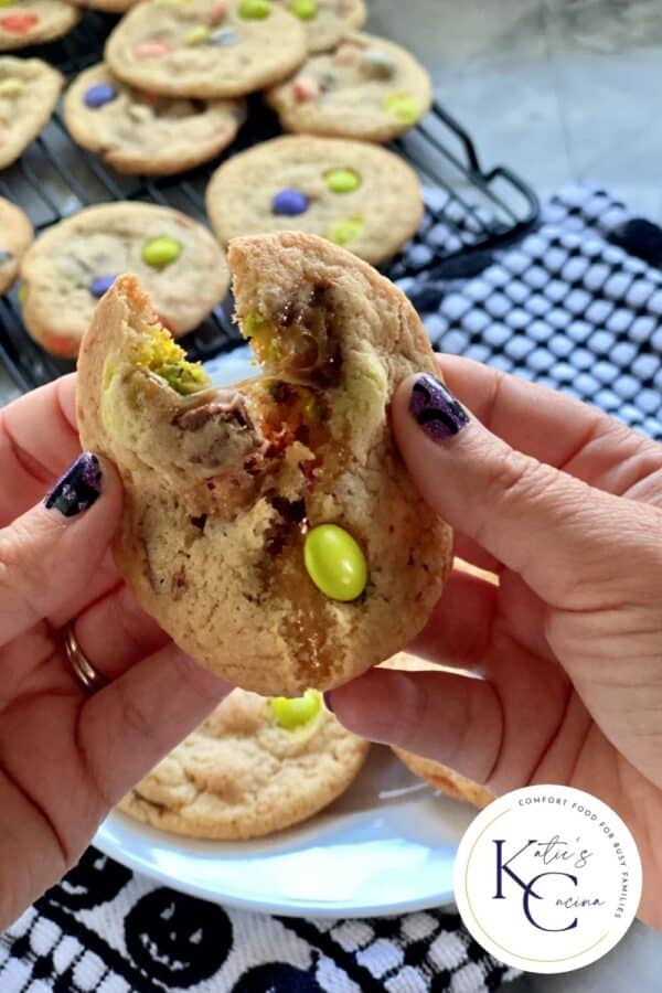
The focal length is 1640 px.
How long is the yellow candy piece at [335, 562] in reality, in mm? Approximately 16 mm.
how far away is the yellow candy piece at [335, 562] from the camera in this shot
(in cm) Approximately 32.1 cm.
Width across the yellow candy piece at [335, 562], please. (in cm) Approximately 1.1 cm.
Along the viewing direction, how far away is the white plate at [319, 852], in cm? Approximately 41.9 cm.
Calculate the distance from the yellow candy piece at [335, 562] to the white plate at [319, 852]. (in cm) Approximately 12.6 cm.
